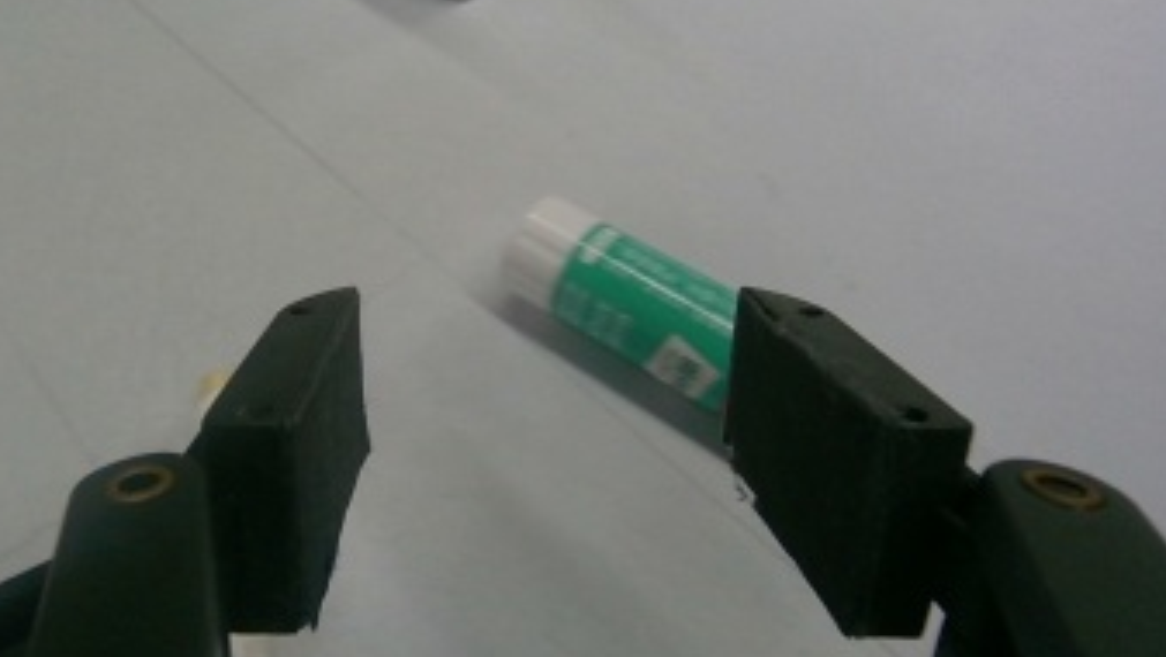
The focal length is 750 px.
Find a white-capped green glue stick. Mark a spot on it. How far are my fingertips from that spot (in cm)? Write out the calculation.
Where the fingertips would meet: at (538, 360), depth ≈ 11.2 cm
White-capped green glue stick: at (652, 309), depth ≈ 15.8 cm
Ahead = object depth - fingertip depth = 15.8 - 11.2 = 4.6 cm
Right of the fingertips ≈ 2.8 cm
Down from the fingertips ≈ -0.7 cm
Distance = √(ahead² + right² + down²) = √(4.6² + 2.8² + (-0.7)²) = 5.4 cm
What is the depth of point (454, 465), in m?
0.164
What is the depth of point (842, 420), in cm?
7.6
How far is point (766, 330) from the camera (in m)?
0.091
